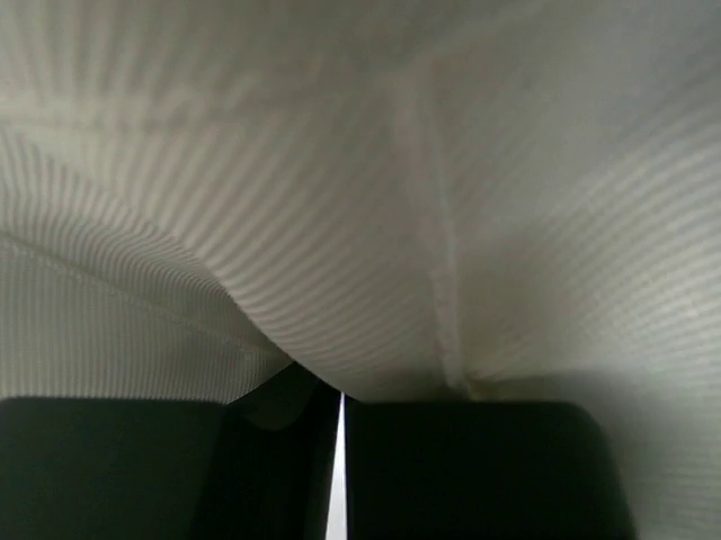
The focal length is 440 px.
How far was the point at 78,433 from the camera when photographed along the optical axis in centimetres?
3.2

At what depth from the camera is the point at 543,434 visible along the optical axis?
32 mm

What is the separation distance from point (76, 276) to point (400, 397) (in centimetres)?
8.0

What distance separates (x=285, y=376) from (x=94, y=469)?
6.5 cm

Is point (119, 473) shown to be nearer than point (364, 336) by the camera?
Yes

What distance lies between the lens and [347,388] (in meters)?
0.085

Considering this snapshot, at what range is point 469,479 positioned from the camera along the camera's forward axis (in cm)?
3.0

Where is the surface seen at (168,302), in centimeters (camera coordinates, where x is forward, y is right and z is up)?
(11.6, -5.0, -0.8)

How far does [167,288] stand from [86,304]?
0.061 ft

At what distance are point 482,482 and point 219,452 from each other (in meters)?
0.020

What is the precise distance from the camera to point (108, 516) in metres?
0.029

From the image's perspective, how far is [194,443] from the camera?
0.105 ft

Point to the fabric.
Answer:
(339, 169)

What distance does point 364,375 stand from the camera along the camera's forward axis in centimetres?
8.4

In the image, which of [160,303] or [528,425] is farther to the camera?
[160,303]

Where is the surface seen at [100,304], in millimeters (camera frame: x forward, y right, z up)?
(108, -64, -8)

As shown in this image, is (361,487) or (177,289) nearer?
(361,487)

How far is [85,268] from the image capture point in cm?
10.3
